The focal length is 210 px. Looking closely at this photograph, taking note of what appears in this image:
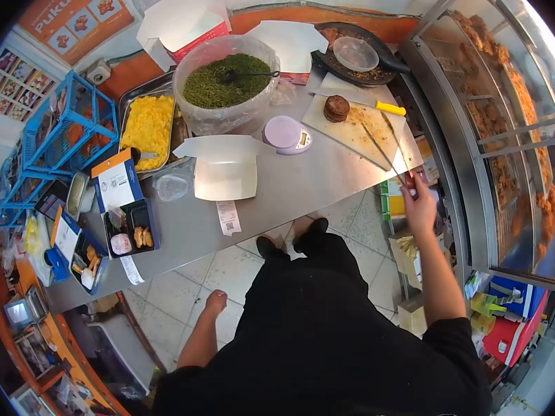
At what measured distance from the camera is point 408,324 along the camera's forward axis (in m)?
1.164

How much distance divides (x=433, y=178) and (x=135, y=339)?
2850 millimetres

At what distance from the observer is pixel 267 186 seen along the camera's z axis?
647 mm

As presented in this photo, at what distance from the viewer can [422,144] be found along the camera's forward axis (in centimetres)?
130.6

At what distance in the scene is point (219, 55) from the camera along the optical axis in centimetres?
49.6

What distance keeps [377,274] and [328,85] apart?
150.6cm

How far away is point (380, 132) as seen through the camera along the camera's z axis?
666 millimetres

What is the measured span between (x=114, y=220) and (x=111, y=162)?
7.95 inches

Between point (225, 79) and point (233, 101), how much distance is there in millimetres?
107

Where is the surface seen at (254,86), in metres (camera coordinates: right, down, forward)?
(-0.061, -0.318, 0.491)

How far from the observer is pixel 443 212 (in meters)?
1.330

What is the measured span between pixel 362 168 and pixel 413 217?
28.3cm

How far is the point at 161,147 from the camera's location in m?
0.592

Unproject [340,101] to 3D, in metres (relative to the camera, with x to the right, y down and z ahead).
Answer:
(0.202, -0.349, 0.613)

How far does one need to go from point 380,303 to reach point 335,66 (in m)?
1.773

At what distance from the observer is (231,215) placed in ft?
2.079

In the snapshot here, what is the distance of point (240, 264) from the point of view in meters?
1.493

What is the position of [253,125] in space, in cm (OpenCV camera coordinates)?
(-7.7, -26.4, 64.3)
